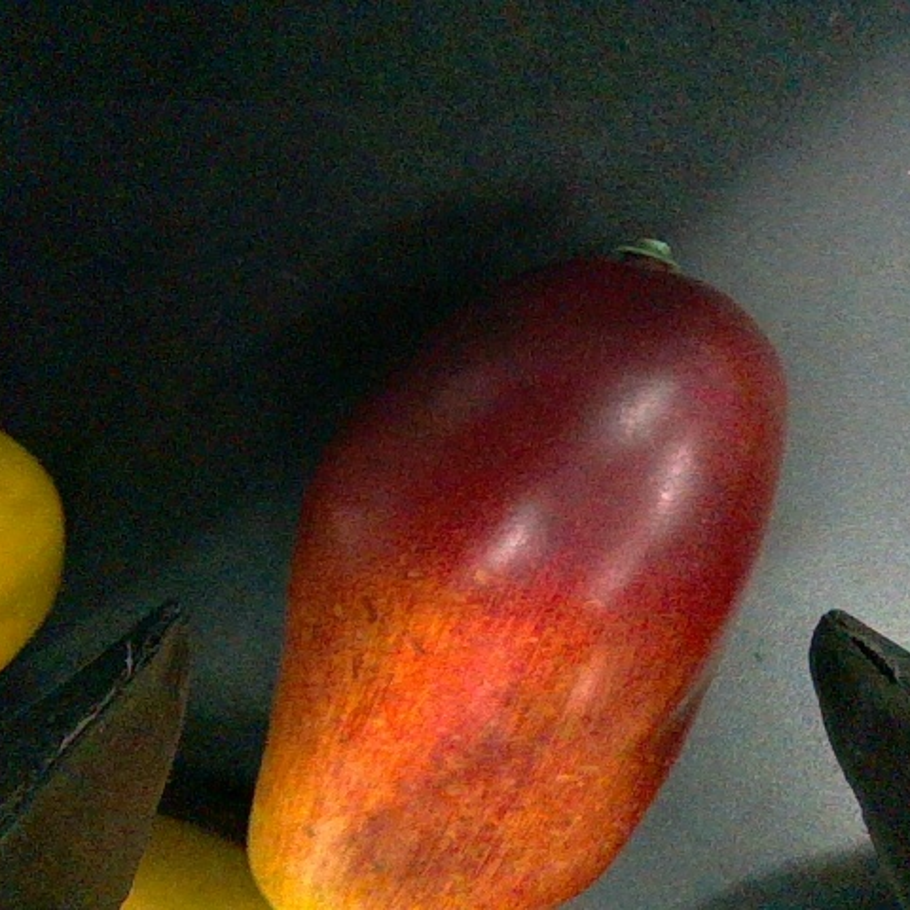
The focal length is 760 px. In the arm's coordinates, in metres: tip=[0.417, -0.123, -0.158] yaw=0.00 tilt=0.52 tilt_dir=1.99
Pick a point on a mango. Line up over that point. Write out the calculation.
Mango: at (533, 571)
Spot straight below the gripper: (497, 633)
Gap right in the image ≈ 0.006 m
Gap up in the image ≈ 0.011 m
Image right, in the arm's axes = (cos(yaw), sin(yaw)) = (cos(0.00), sin(0.00)) = (1.000, 0.000)
Image up, in the arm's axes = (-sin(yaw), cos(yaw)) = (0.000, 1.000)
Move = gap right × image right + gap up × image up = 0.006 × (1.000, 0.000) + 0.011 × (0.000, 1.000) = (0.006, 0.011) m
Target = tip + move = (0.417, -0.123) + (0.006, 0.011) = (0.423, -0.112) m
Distance to move = √(0.006² + 0.011²) = 0.013 m
Lined up to begin with (within 0.02 m)? 0.013 < 0.02, so yes
